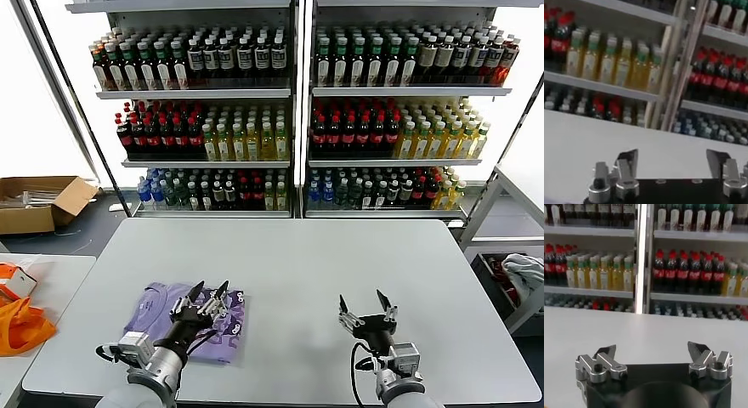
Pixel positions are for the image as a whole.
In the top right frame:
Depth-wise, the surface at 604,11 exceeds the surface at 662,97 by 190mm.
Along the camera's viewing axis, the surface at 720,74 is 1198mm out.
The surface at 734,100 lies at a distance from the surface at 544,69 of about 916mm.
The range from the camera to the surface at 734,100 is 1257mm.
